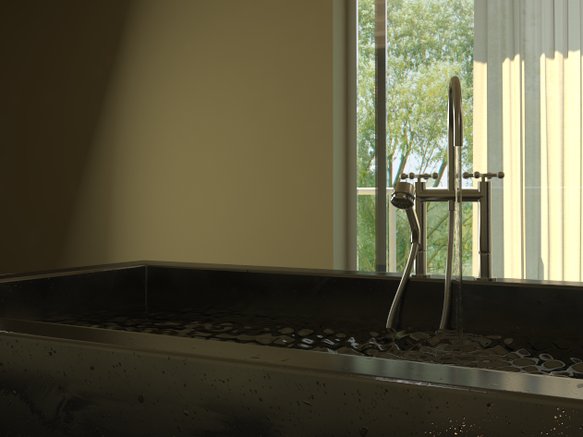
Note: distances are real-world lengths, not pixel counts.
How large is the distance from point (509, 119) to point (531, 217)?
497 mm

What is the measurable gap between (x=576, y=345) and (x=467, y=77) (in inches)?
113

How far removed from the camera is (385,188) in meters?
4.60

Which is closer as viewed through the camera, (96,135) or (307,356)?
(307,356)

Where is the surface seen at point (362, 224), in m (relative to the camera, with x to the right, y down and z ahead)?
(0.41, 0.04, 4.69)

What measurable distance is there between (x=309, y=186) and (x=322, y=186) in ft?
0.30

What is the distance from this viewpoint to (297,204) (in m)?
4.72

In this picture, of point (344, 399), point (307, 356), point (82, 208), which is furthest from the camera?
point (82, 208)

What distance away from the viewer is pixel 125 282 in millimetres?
2308

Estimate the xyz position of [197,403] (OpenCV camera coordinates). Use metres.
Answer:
(-0.11, 0.22, 1.03)

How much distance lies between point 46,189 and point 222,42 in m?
1.76

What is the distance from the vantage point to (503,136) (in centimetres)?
400

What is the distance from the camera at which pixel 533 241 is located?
3.95 meters

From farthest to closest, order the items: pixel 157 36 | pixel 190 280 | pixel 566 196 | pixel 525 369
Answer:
pixel 157 36 > pixel 566 196 > pixel 190 280 > pixel 525 369

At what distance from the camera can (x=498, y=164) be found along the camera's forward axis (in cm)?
403

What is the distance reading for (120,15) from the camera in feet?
17.8

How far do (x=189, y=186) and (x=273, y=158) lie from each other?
64cm

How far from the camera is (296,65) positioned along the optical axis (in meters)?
4.70

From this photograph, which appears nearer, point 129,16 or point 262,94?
point 262,94

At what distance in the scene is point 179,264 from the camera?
7.65ft

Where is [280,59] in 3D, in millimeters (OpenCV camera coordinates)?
(-65, -929, 4758)

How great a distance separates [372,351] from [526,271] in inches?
100

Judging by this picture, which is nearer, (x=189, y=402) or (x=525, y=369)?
(x=189, y=402)
